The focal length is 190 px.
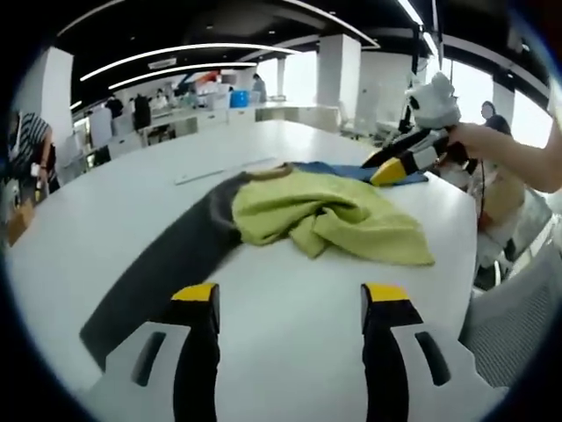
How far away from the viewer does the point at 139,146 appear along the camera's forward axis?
1592 mm

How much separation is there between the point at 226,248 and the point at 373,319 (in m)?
0.215

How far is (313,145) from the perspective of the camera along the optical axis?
0.648 m

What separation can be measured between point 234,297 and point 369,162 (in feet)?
0.903

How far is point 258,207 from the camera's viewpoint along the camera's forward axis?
0.289m

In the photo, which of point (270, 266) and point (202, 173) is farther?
point (202, 173)

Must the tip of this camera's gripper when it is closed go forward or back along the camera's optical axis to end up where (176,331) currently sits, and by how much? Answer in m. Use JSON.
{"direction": "back", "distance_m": 0.068}

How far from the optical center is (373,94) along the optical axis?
3.492m

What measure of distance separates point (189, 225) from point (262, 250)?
0.406 ft

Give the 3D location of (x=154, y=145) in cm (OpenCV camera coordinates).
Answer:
(-66.3, -31.0, 70.8)

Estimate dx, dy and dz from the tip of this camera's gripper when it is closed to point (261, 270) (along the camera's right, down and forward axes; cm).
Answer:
(-3.2, 2.7, 9.9)

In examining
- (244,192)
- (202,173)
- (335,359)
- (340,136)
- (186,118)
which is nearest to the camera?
(335,359)

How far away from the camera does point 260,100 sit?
3.326 metres

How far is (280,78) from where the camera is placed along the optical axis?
191.86 inches

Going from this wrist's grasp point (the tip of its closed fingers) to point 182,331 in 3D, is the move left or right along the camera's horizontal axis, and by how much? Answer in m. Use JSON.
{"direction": "left", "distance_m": 0.043}

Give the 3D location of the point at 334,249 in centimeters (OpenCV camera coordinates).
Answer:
(6.3, 5.7, 25.2)

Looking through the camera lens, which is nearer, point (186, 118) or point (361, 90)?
point (186, 118)

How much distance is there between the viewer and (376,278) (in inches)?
8.32

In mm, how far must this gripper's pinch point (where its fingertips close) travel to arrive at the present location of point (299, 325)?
84

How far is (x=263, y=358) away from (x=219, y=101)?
2.515m

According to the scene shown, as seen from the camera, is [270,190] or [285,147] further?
[285,147]

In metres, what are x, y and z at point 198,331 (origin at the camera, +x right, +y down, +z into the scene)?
(-0.040, 0.055, 0.062)

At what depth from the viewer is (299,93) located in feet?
15.486

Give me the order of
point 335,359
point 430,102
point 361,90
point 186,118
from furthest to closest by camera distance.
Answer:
point 361,90
point 186,118
point 430,102
point 335,359

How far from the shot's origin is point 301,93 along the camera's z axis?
4.650 metres

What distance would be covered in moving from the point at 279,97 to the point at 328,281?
4.810 metres

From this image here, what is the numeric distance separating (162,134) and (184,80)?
2.368 metres
